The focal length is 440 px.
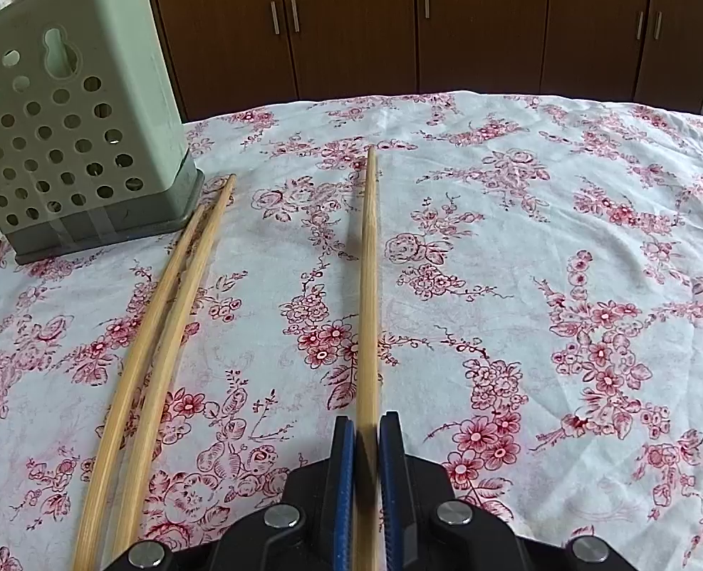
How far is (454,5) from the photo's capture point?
3.645 feet

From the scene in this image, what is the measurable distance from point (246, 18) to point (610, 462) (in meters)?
1.390

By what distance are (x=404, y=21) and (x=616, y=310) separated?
1.288 m

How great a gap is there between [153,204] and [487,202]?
0.172m

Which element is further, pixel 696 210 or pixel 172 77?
pixel 172 77

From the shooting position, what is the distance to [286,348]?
0.521ft

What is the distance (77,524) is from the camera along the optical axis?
0.112 metres

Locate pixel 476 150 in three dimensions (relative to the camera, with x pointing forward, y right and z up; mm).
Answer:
(254, 75, 84)

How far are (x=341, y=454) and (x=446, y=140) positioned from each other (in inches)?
8.68

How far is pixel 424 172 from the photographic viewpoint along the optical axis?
0.780ft

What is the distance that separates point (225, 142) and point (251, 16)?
111.8cm

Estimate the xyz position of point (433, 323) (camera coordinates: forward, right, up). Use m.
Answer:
(0.161, 0.030, -0.014)

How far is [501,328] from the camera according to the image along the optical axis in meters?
0.156

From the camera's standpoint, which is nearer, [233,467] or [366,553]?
[366,553]

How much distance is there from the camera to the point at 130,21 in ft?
0.505

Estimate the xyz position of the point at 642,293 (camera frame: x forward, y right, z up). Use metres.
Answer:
(0.162, 0.127, -0.001)

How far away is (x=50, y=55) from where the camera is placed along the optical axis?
14.1 cm

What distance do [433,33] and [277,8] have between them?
474 millimetres

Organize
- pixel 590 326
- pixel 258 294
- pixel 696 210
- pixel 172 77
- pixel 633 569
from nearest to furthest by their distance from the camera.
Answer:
1. pixel 633 569
2. pixel 590 326
3. pixel 258 294
4. pixel 696 210
5. pixel 172 77

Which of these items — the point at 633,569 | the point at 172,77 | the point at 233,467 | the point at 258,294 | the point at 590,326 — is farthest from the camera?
the point at 172,77

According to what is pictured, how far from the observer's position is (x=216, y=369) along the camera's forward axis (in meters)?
0.155

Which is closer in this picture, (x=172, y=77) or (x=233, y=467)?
(x=233, y=467)

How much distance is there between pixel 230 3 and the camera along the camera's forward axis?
3.569 ft
